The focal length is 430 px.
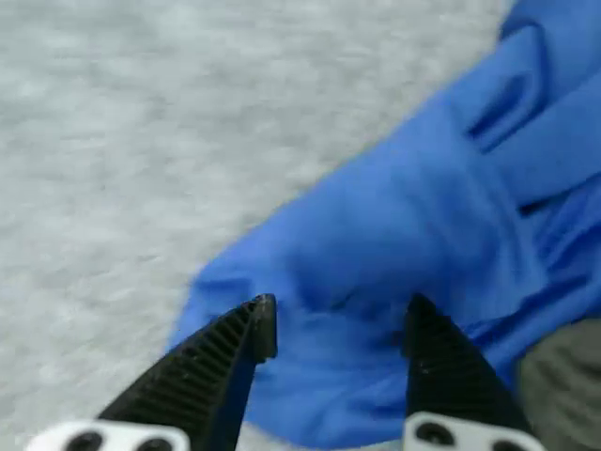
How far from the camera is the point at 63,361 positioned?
0.544 feet

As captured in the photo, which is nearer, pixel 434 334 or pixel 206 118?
pixel 434 334

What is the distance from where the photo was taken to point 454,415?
0.078m

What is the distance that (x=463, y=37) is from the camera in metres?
0.128

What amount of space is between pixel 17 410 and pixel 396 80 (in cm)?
19.3

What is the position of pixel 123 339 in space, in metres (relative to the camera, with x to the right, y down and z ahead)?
(-0.063, 0.044, 0.162)

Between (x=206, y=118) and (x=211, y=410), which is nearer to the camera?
(x=211, y=410)

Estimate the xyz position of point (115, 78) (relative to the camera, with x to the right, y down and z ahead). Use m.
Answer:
(-0.054, -0.044, 0.133)

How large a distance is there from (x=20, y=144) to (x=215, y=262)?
0.074 meters

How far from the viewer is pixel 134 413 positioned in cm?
8.1

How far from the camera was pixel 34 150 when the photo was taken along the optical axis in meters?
0.141

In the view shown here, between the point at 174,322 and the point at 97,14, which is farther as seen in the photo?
the point at 174,322

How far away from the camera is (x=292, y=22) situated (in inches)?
5.03

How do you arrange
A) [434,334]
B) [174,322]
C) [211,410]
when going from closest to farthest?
[211,410]
[434,334]
[174,322]

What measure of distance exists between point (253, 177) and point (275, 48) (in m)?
0.040

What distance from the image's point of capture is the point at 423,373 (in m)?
0.091

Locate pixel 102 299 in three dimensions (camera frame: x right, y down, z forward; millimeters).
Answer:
(-69, 28, 157)

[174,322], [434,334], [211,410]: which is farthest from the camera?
[174,322]

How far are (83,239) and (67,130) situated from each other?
0.037 m

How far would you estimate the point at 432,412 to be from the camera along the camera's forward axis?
3.14 inches

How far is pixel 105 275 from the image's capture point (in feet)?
0.505

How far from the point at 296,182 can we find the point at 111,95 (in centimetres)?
6.5

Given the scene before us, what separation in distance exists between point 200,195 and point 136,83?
0.131ft
